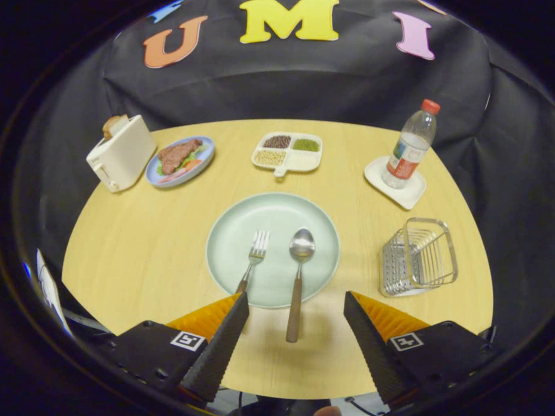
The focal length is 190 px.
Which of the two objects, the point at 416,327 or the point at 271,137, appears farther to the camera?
the point at 271,137

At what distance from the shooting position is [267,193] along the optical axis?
32.4 centimetres

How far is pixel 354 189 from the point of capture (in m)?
0.363

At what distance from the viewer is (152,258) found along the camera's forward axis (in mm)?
280

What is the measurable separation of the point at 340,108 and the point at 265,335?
78.5 cm

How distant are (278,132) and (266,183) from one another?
219 mm

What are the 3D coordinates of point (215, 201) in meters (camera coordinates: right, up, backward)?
(-0.120, 0.015, -0.358)

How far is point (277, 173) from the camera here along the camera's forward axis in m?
0.369

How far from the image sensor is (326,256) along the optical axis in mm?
265

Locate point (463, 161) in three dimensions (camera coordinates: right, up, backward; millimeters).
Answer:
(865, 269, -554)

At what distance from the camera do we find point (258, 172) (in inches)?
16.03

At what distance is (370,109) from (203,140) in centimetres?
60.6

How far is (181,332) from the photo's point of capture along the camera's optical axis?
0.232ft

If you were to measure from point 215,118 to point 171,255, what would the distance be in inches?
25.18

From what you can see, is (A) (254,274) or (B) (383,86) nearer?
(A) (254,274)

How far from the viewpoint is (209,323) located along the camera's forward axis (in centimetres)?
9.0

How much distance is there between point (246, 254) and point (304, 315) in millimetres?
131

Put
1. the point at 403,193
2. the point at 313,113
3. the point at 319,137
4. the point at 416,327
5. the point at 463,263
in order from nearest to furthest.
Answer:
the point at 416,327
the point at 463,263
the point at 403,193
the point at 319,137
the point at 313,113

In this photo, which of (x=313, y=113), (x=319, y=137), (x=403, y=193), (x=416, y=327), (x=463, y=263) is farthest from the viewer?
(x=313, y=113)

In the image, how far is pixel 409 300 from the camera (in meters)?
0.204

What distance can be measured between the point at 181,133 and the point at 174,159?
25.1cm

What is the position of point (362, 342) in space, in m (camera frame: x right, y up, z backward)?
(0.049, -0.097, -0.083)

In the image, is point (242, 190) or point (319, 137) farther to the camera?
point (319, 137)
